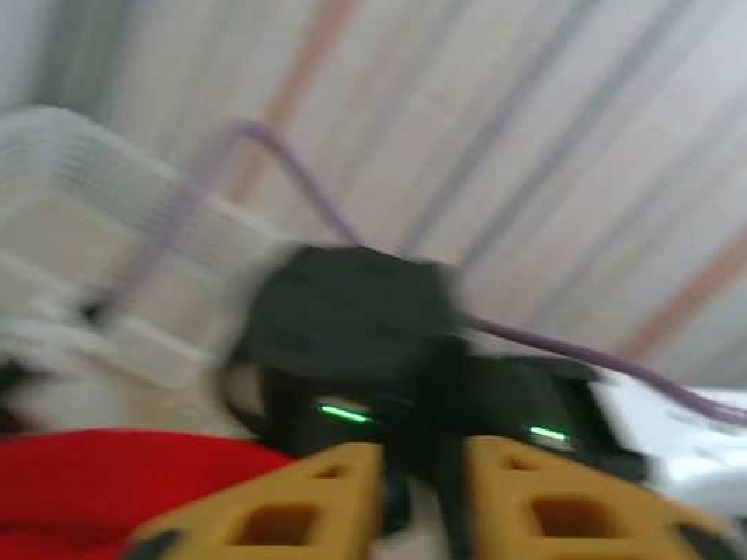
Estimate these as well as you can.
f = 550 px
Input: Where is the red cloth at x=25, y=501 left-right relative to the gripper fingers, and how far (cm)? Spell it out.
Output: left by eleven centimetres
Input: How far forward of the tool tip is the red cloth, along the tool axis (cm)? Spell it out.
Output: three centimetres
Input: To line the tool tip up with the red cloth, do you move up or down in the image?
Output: down
